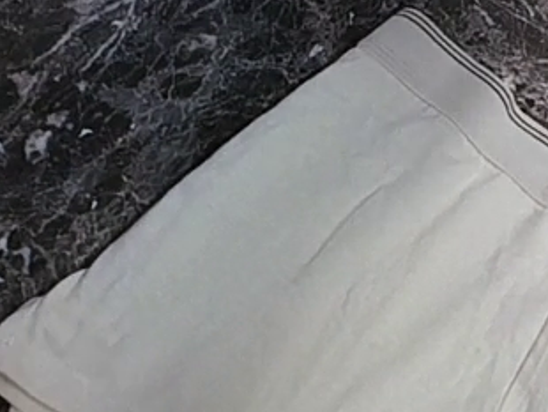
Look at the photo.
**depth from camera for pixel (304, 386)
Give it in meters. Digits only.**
0.222

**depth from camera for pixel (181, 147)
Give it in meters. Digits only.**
0.258

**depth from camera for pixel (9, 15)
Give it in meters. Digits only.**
0.283

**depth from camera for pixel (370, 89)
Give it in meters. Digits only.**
0.272

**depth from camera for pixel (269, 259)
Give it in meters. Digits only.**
0.238

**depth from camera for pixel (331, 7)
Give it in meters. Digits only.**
0.297

